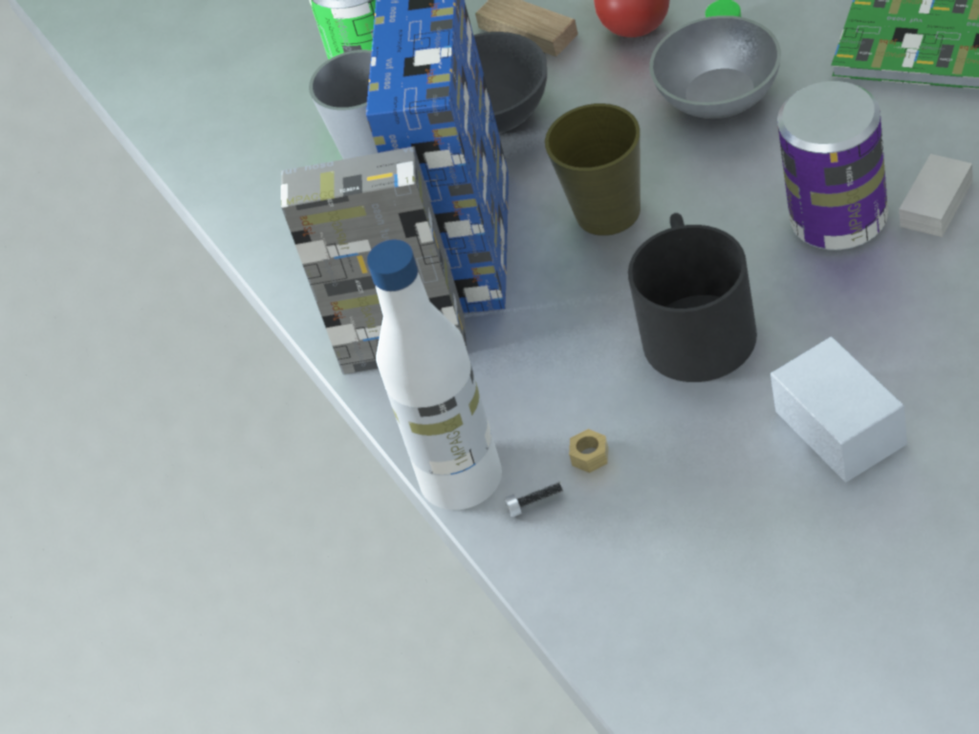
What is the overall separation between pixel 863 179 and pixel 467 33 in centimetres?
31.0

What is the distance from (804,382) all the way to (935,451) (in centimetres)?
10.1

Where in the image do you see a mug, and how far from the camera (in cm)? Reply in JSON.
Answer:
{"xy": [687, 282], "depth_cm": 165.4}

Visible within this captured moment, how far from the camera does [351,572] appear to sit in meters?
2.569

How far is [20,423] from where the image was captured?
282.2 centimetres

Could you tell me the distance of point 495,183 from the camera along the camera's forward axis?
1.717m

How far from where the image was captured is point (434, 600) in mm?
2521

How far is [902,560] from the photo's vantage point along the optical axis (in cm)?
148.2

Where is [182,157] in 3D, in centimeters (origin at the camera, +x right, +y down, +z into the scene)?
(-25.9, -17.7, 188.3)

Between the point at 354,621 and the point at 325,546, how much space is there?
118 millimetres

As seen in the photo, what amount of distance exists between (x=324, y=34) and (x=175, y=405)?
3.396 feet

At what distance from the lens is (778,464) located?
1.553 meters

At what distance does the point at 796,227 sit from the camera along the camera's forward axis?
1.678m

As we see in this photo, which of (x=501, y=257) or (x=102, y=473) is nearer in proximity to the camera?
(x=501, y=257)

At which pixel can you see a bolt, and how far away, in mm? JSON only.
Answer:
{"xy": [531, 498], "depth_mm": 1562}

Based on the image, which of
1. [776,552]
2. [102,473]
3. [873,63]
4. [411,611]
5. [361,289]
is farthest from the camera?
[102,473]

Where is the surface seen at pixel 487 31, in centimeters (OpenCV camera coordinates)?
(-0.2, -28.8, 191.3)

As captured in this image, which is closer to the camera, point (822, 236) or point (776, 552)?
point (776, 552)

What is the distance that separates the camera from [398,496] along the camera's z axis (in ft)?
8.627
